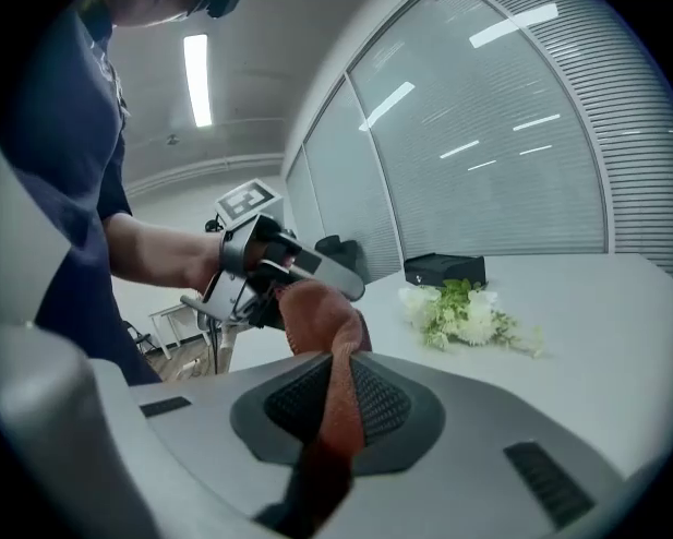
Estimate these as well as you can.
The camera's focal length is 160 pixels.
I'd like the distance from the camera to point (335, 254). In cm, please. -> 155.4 centimeters
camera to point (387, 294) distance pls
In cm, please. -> 52.2 centimeters
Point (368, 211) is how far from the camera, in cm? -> 126.6 centimeters
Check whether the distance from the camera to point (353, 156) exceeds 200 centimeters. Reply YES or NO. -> NO
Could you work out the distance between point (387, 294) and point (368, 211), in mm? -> 927 millimeters
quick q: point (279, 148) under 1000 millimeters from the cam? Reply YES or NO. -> NO
